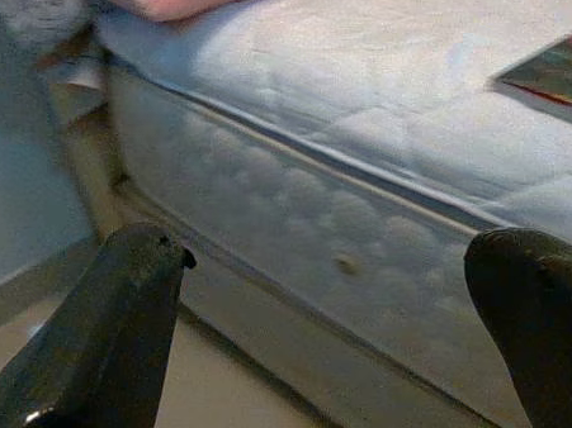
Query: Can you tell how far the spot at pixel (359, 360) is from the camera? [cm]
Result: Around 62.0 centimeters.
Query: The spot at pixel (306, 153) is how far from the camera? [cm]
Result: Around 52.8 centimeters.
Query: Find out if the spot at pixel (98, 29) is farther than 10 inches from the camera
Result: Yes.
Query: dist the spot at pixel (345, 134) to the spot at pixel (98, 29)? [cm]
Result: Around 45.8 centimeters.
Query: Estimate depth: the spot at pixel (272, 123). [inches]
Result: Around 22.1 inches.
